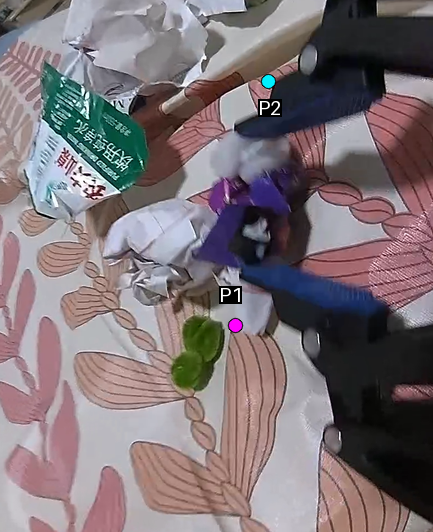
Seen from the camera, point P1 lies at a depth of 15.0 centimeters.
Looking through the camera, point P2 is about 15.1 centimeters away.
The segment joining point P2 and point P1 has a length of 11.9 centimeters.
